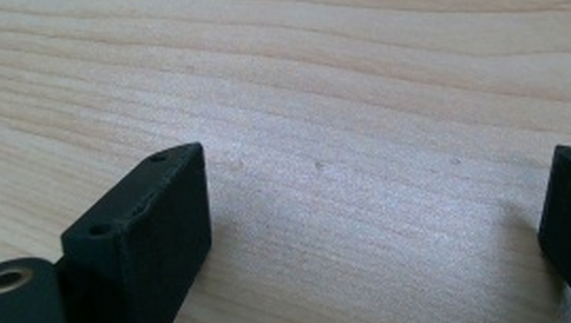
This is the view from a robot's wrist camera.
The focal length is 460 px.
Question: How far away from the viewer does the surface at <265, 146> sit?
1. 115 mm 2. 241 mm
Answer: 1

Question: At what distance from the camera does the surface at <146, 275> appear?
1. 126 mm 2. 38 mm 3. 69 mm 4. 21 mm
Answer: 3

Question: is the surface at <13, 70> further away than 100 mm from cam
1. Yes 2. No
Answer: 1

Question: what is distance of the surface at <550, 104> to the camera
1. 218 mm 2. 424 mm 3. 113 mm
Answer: 3

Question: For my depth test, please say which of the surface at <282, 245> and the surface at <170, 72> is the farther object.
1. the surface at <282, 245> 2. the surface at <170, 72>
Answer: 2

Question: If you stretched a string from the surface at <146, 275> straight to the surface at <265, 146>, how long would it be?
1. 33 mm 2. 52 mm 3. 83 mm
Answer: 2

